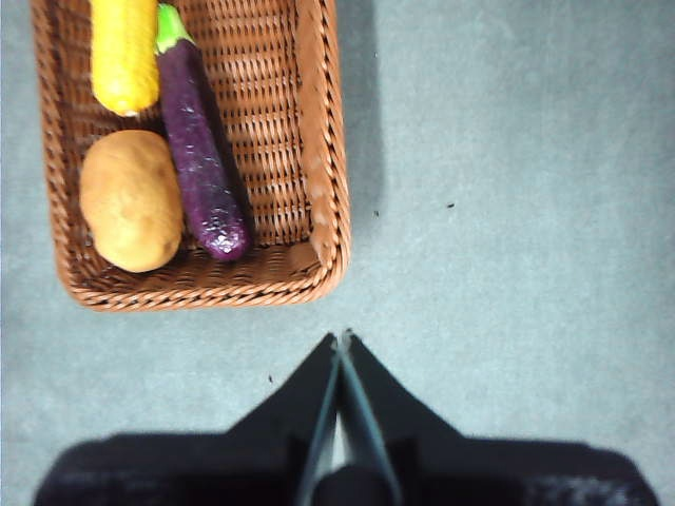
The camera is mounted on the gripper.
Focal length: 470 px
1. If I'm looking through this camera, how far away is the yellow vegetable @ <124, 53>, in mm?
303
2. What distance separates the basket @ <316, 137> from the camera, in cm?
29.5
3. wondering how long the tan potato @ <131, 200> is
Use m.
0.087
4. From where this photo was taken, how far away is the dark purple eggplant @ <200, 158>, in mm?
305
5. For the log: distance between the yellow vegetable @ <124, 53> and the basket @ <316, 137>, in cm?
13.4
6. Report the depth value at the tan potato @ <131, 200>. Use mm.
285
